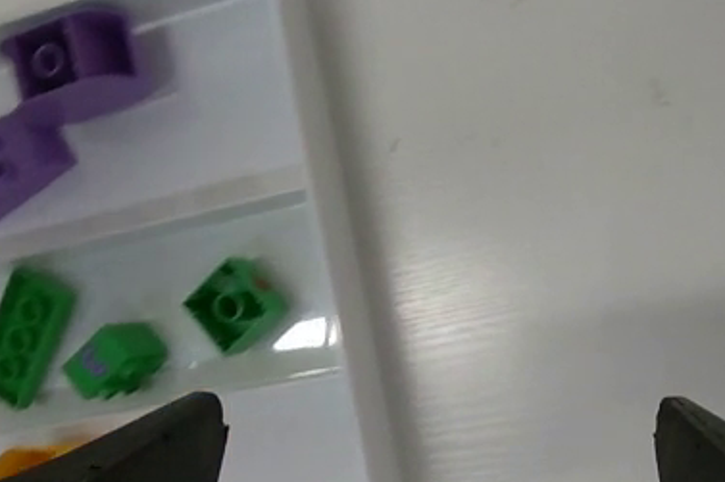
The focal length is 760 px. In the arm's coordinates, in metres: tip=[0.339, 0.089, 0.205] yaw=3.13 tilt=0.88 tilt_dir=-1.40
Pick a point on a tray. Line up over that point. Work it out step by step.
Tray: at (214, 169)
Spot straight below the gripper: (548, 355)
Error right in the picture ≈ -0.155 m
Error up in the picture ≈ 0.085 m
Picture right, in the arm's axes = (cos(yaw), sin(yaw)) = (cos(3.13), sin(3.13)) = (-1.000, 0.012)
Picture up, in the arm's axes = (-sin(yaw), cos(yaw)) = (-0.012, -1.000)
Move = error right · picture right + error up · picture up = -0.155 · (-1.000, 0.012) + 0.085 · (-0.012, -1.000) = (0.154, -0.087) m
Goal = tip + move = (0.339, 0.089) + (0.154, -0.087) = (0.493, 0.002) m
Distance to move = √(0.154² + (-0.087)²) = 0.177 m
Already lined up (within 0.02 m)? 0.177 ≥ 0.02, so no
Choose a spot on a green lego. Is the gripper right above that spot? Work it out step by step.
Green lego: at (27, 331)
Spot straight below the gripper: (548, 355)
Error right in the picture ≈ -0.249 m
Error up in the picture ≈ 0.009 m
Picture right, in the arm's axes = (cos(yaw), sin(yaw)) = (cos(3.13), sin(3.13)) = (-1.000, 0.012)
Picture up, in the arm's axes = (-sin(yaw), cos(yaw)) = (-0.012, -1.000)
Move = error right · picture right + error up · picture up = -0.249 · (-1.000, 0.012) + 0.009 · (-0.012, -1.000) = (0.249, -0.012) m
Goal = tip + move = (0.339, 0.089) + (0.249, -0.012) = (0.588, 0.077) m
Distance to move = √(0.249² + (-0.012)²) = 0.249 m
Lined up (within 0.02 m)? 0.249 ≥ 0.02, so no
